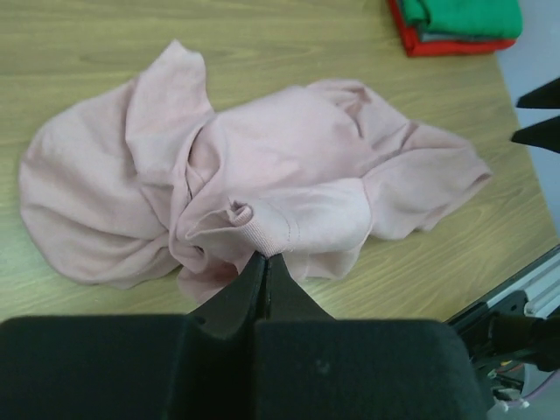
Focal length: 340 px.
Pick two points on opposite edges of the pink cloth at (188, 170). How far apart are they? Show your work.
Actual span ≈ 47.0 cm
Edge pixels: (29, 147), (454, 209)
Apparent span = sqrt((454 - 29)^2 + (209 - 147)^2) = 429 px
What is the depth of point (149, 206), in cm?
29.0
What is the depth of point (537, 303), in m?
0.567
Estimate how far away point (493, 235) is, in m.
0.543
